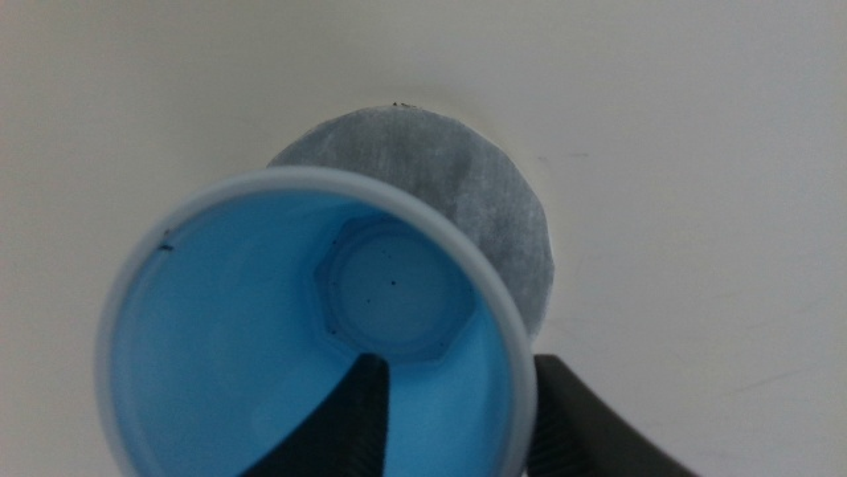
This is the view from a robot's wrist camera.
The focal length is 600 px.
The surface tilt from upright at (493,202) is 88°.
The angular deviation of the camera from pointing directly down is 10°.
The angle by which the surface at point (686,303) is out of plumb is 90°.
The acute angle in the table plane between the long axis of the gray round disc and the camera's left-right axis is 32°.
